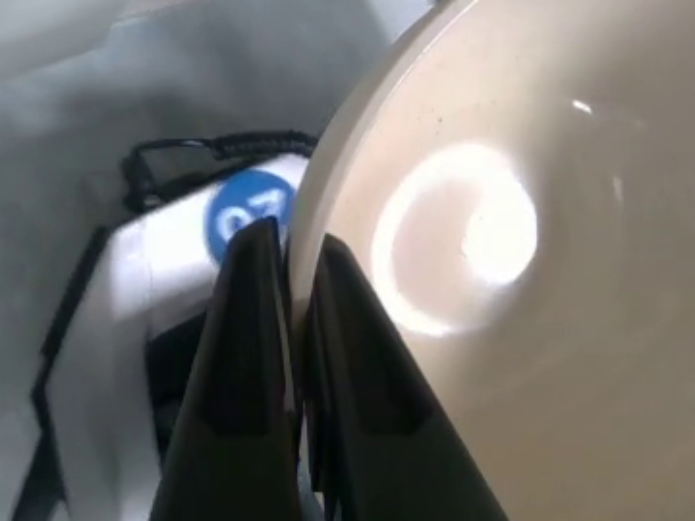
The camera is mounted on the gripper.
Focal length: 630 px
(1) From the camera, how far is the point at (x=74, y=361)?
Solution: ~0.493 m
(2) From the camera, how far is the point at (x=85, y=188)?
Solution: ~0.682 m
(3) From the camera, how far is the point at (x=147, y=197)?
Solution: ~0.531 m
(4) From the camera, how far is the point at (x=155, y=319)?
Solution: ~0.513 m
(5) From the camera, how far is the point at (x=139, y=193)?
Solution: ~0.530 m
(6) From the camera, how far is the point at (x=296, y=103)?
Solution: ~0.801 m
